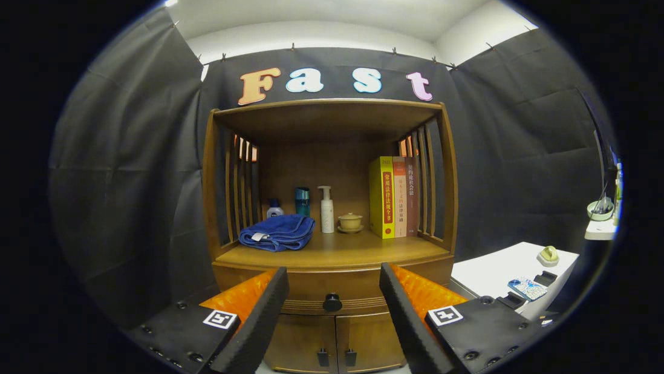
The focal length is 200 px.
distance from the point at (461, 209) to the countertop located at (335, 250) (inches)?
47.2in.
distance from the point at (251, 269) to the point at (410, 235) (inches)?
18.8in.
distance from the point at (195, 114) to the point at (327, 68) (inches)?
44.1in.
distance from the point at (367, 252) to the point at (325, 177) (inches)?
17.1in.
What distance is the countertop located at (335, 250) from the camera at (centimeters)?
49.0cm.
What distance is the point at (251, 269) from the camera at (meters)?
0.371m.
